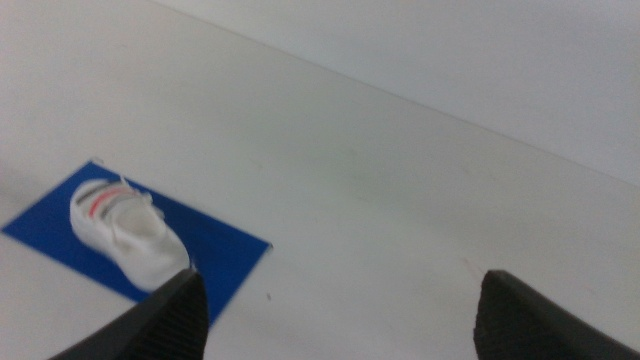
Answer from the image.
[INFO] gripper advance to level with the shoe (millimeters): 204
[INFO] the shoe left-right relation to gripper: left
